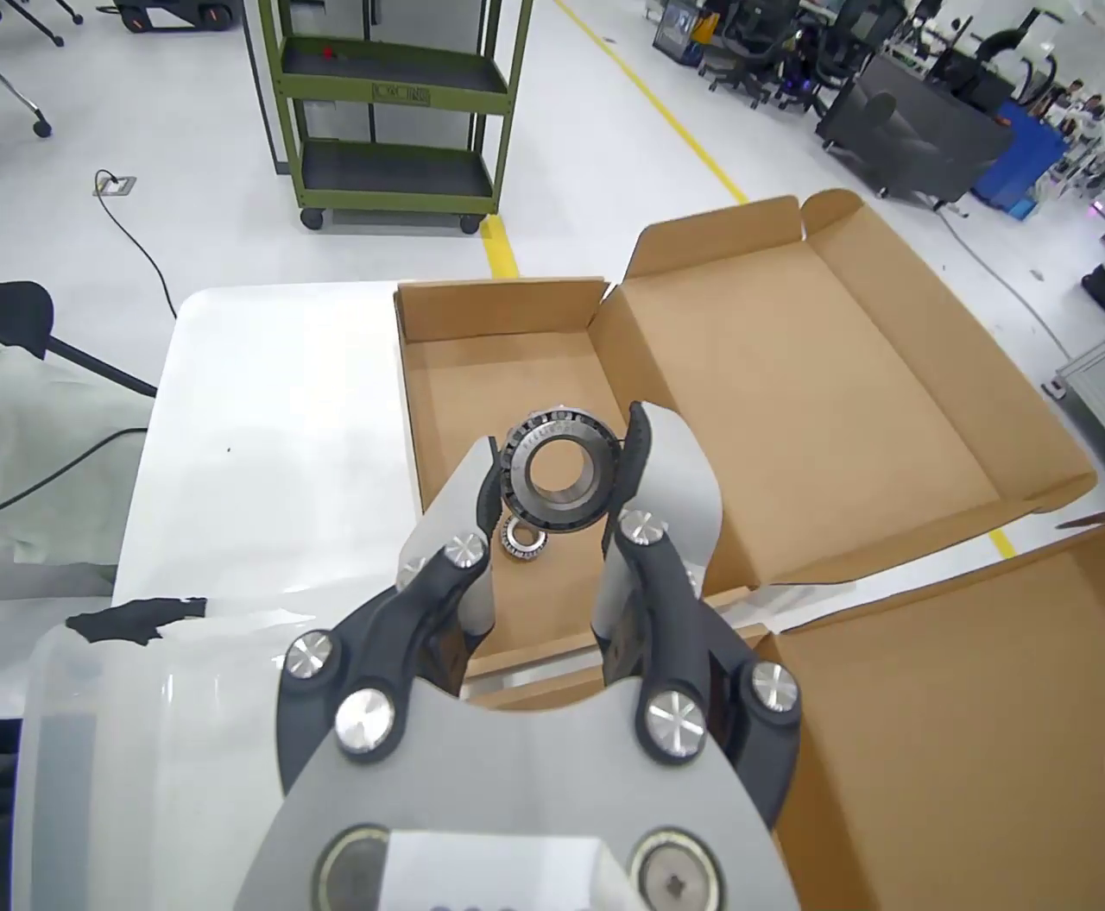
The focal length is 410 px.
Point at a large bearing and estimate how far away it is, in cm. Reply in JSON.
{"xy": [573, 507], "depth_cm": 12.9}
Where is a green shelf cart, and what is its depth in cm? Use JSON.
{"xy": [312, 67], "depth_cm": 101.2}
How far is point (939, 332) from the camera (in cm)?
31.7
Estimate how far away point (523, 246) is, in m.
1.416
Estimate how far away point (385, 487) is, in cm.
34.0
